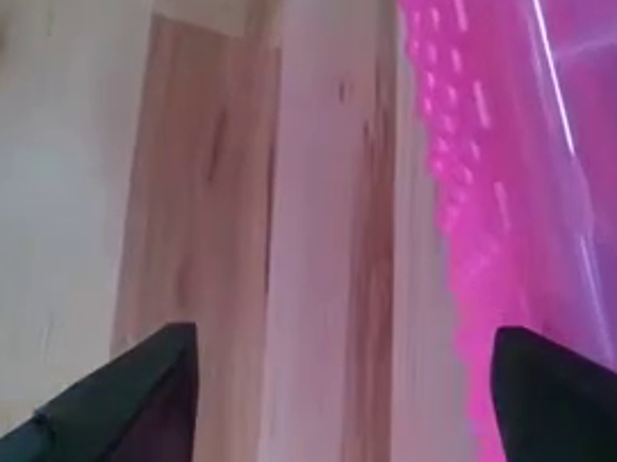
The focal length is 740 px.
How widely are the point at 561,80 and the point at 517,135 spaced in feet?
0.035

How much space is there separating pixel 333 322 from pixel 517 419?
0.134 metres

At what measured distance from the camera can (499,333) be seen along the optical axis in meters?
0.105

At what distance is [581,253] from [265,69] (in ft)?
0.493

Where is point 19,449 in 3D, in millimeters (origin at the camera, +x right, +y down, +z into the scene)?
(-27, 20, 67)

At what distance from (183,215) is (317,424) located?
7.3cm

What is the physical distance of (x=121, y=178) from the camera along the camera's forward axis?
20.7 cm

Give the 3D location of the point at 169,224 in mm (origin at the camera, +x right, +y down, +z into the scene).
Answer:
(-40, -2, 210)

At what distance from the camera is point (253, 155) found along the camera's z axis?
0.751 feet

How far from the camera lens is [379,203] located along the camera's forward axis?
9.76 inches

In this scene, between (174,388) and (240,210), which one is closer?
(174,388)

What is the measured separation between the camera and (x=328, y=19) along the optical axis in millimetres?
256

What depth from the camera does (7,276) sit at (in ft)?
0.610

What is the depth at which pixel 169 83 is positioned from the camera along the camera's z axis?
22.1 cm

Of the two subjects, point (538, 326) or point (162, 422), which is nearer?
point (162, 422)

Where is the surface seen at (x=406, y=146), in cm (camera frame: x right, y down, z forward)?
(3.4, -2.9, 26.0)

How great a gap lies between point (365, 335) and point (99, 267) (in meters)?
0.086

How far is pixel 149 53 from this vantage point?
0.723 feet

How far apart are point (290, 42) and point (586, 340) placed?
16.6cm

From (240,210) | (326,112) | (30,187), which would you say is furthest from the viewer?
(326,112)

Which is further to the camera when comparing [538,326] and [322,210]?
[322,210]

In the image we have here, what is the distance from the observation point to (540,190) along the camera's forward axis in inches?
4.55

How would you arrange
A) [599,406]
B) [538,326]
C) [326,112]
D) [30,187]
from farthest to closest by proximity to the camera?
[326,112], [30,187], [538,326], [599,406]
